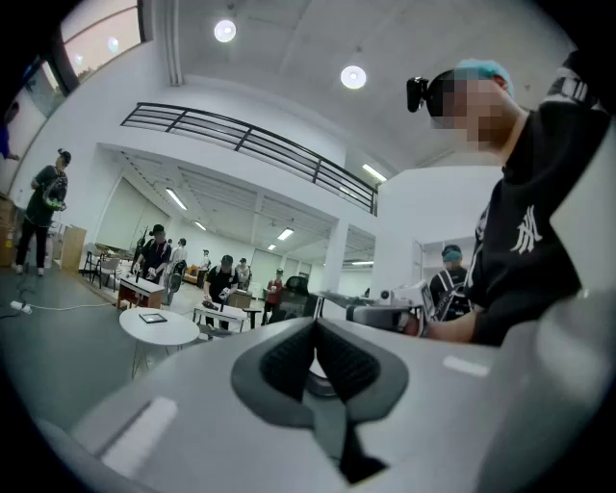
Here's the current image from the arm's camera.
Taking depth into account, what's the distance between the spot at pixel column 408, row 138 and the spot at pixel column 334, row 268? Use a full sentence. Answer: Going straight from the spot at pixel column 408, row 138 to the spot at pixel column 334, row 268 covers 412.1 cm.
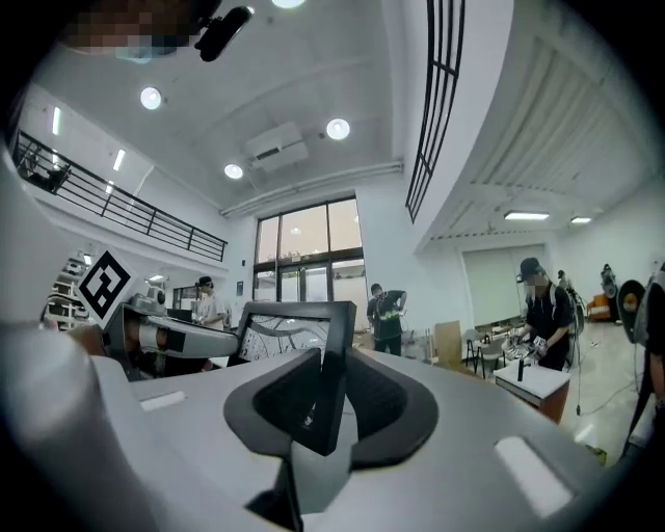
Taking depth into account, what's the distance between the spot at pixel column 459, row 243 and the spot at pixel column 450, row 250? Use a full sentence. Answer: Going straight from the spot at pixel column 459, row 243 to the spot at pixel column 450, row 250 covers 33.4 cm.
